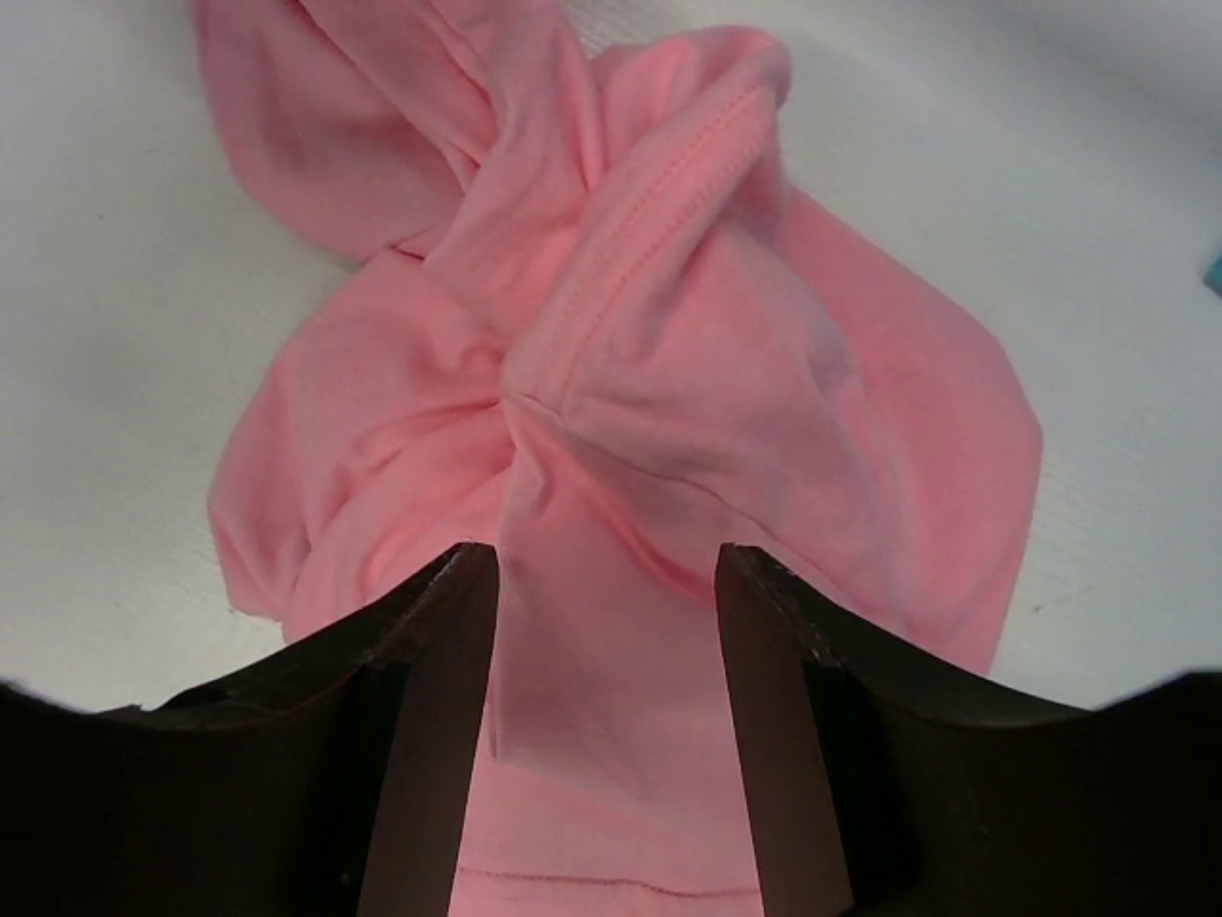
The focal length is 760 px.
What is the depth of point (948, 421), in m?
0.219
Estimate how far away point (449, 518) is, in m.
0.198
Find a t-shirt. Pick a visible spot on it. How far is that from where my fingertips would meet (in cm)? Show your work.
Where the fingertips would meet: pixel (604, 561), depth ≈ 14.9 cm
T-shirt: pixel (669, 287), depth ≈ 16.5 cm
Ahead = object depth - fingertip depth = 16.5 - 14.9 = 1.6 cm
Right of the fingertips ≈ 1.4 cm
Down from the fingertips ≈ -5.7 cm
Total distance = √(ahead² + right² + down²) = √(1.6² + 1.4² + (-5.7)²) = 6.1 cm
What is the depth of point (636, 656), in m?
0.187
